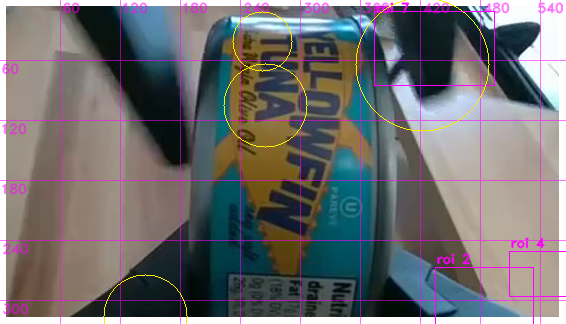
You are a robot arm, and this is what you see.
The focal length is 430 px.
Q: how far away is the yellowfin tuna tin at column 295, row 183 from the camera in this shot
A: About 7.2 centimetres.
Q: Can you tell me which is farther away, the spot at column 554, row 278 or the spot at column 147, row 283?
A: The spot at column 554, row 278.
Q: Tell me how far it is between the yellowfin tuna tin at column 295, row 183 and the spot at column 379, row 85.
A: About 2.3 centimetres.
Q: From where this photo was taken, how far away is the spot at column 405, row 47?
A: About 8.0 centimetres.
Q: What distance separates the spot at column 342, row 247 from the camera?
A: About 7.3 centimetres.
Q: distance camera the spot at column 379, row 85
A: About 7.7 centimetres.
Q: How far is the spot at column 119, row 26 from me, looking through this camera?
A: About 7.4 centimetres.
